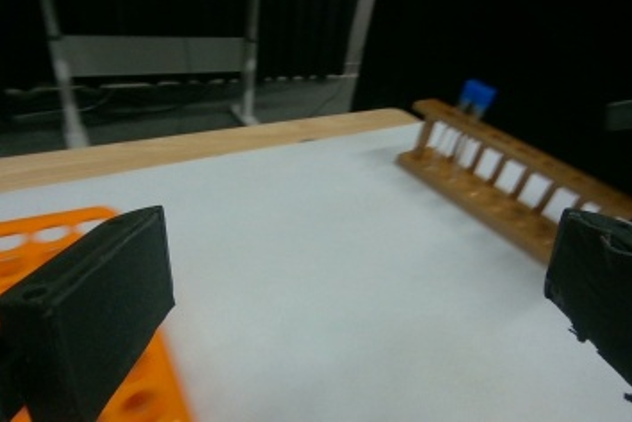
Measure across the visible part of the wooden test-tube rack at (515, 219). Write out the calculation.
True size ≈ 9.2 cm
Opposite edges: (491, 228), (533, 147)
Apparent size = sqrt((533 - 491)^2 + (228 - 147)^2) = 91 px
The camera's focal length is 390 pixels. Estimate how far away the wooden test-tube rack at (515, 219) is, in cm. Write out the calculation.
Depth = focal length * true size / apparent size = 390 * 9.2 / 91 = 39.4 cm
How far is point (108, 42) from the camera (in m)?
1.46
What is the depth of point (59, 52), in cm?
136.6
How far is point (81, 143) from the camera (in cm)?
149.4
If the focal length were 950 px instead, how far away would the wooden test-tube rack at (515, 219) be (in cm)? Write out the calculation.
Depth = focal length * true size / apparent size = 950 * 9.2 / 91 = 96.0 cm
